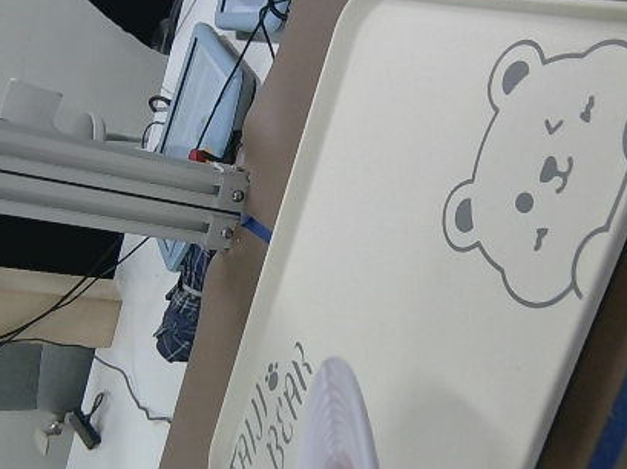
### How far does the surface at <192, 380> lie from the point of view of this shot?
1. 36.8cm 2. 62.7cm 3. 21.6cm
2.

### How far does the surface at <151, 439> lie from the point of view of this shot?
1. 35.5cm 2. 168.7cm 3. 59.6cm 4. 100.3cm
4.

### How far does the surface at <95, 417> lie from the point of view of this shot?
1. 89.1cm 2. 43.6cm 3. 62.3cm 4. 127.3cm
4.

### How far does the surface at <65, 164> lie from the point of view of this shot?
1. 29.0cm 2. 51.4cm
2.

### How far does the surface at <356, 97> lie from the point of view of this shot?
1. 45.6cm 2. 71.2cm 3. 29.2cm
1.

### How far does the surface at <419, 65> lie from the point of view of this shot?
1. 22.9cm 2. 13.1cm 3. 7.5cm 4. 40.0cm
4.

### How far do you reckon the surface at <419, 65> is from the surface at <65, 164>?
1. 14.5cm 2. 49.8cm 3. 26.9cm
3.

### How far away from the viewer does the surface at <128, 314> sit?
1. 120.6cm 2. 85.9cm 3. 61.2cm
1.

